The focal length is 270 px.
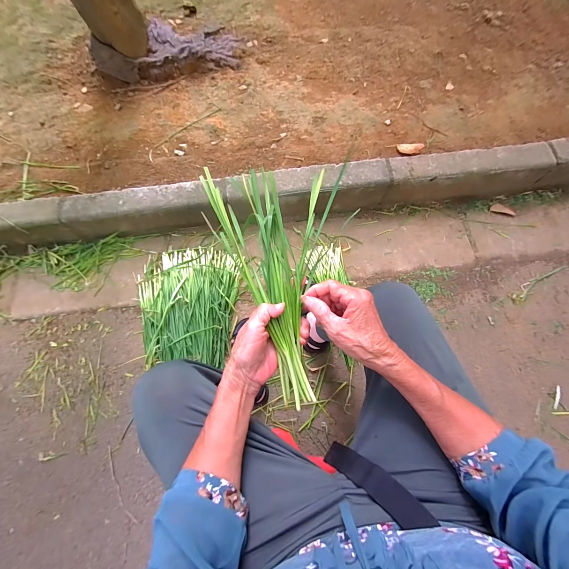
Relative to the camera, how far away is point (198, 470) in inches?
11.40

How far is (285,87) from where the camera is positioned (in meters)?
1.113

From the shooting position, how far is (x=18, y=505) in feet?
2.224

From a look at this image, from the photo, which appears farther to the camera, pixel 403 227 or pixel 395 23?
pixel 395 23

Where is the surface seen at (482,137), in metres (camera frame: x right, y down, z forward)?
(0.721, -0.536, 0.998)

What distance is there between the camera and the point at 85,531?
2.141ft

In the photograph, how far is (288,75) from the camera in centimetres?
113.5

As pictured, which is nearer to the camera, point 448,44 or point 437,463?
point 437,463

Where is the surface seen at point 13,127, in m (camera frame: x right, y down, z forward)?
(-1.014, -0.587, 1.028)

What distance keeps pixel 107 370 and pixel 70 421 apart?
0.149 meters

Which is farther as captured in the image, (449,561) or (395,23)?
(395,23)

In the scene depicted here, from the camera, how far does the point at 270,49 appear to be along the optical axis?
118.4 cm

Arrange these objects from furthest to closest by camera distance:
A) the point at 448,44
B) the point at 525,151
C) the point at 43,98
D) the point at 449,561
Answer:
the point at 448,44, the point at 43,98, the point at 525,151, the point at 449,561

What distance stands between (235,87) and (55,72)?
0.707 m

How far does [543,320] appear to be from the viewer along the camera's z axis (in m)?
0.805

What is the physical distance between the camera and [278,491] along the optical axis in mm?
333

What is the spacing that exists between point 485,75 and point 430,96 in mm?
272

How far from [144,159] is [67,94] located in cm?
44.1

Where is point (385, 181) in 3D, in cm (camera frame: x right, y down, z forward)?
(30.7, -31.2, 83.1)

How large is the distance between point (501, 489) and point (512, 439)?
0.052 m

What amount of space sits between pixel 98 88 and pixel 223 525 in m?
1.429

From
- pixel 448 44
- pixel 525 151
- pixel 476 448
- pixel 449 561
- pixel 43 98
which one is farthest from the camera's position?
pixel 448 44

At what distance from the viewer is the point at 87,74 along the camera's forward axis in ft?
3.530
